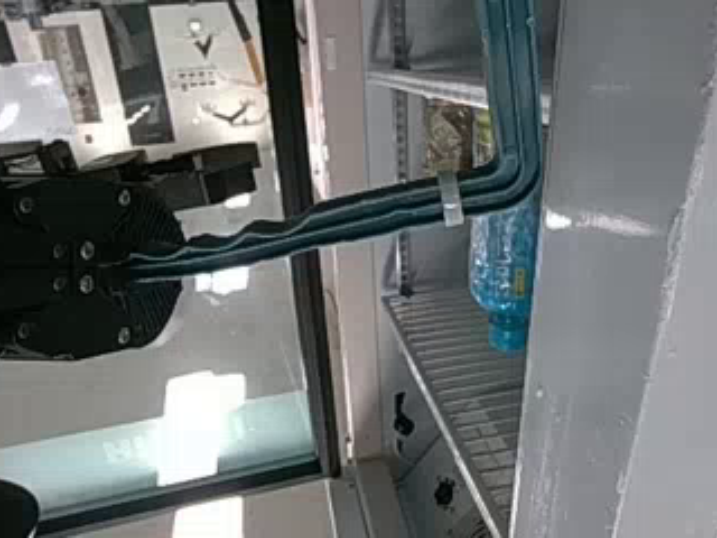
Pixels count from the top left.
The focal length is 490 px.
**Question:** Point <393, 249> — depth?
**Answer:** 65.3 cm.

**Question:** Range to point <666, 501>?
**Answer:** 12.2 cm.

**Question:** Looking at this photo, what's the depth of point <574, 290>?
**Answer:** 12.1 cm.

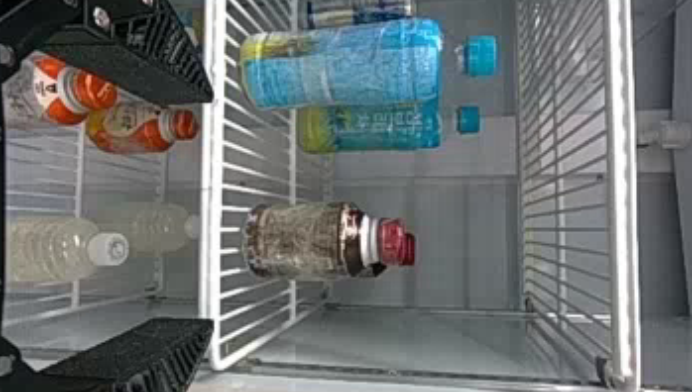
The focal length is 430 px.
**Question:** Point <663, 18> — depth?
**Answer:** 55.9 cm.

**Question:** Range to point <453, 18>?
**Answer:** 62.7 cm.

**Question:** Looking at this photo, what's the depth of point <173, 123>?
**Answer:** 54.3 cm.

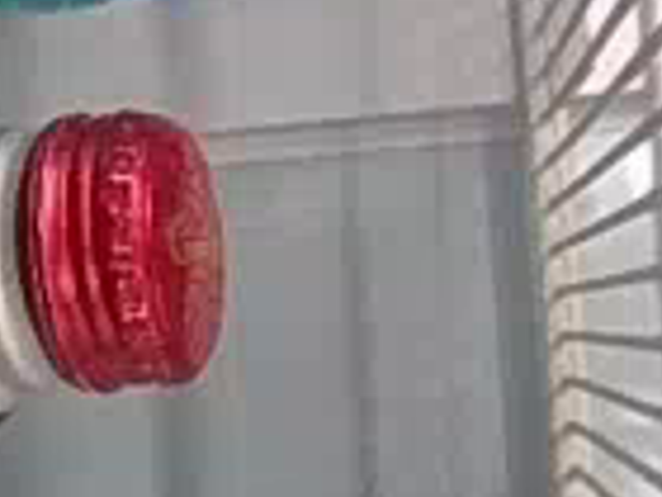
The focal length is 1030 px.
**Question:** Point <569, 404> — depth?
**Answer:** 39.8 cm.

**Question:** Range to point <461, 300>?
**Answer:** 43.1 cm.

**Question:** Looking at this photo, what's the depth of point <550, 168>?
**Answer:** 40.3 cm.

